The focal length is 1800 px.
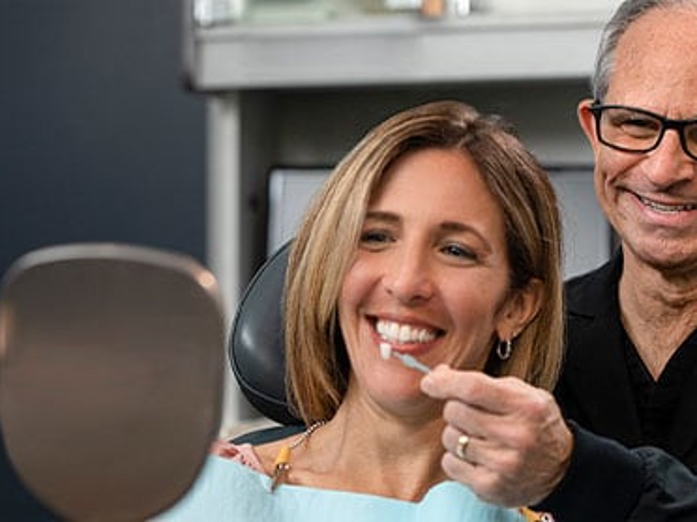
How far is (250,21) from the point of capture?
3.09m

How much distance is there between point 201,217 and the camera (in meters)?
3.99

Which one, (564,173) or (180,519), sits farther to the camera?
(564,173)

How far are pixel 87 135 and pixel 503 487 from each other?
9.54 feet

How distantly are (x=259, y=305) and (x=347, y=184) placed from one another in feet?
0.76

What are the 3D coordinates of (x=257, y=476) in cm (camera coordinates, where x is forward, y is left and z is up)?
(159, 8, -19)

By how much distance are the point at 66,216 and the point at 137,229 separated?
17cm

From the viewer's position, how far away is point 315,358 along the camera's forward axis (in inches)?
65.2

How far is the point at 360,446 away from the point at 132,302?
3.17 ft

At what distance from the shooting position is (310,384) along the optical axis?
5.48ft

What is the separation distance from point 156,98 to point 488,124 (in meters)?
2.44

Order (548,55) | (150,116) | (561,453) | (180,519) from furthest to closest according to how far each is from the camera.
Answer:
(150,116)
(548,55)
(180,519)
(561,453)

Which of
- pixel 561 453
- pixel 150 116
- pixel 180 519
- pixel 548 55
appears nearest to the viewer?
pixel 561 453

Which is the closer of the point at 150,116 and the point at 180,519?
the point at 180,519

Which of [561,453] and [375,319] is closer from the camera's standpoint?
[561,453]

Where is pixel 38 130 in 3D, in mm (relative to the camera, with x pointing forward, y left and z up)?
(4036, 692, 293)

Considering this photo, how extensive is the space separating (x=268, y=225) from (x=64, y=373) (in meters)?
2.56

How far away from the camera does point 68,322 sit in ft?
2.20

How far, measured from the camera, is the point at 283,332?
1.72 metres

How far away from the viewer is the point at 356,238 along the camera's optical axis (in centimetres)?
155

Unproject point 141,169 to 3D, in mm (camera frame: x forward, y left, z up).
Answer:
(3985, 457, 203)

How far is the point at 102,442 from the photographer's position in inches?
26.0

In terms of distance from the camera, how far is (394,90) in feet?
10.8
